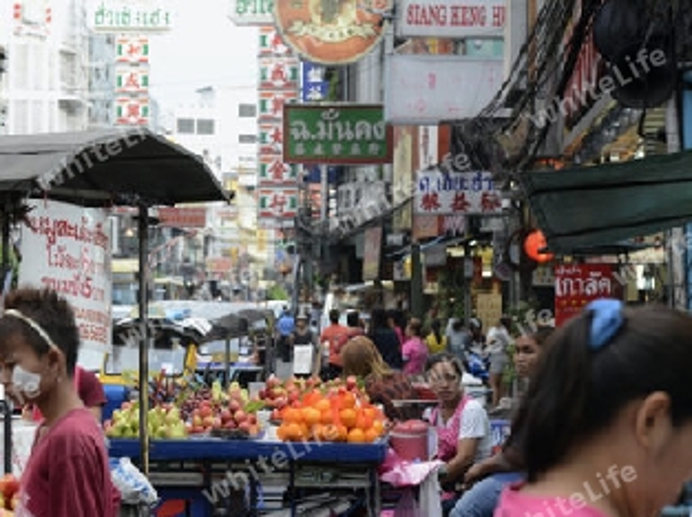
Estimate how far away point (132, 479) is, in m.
7.434
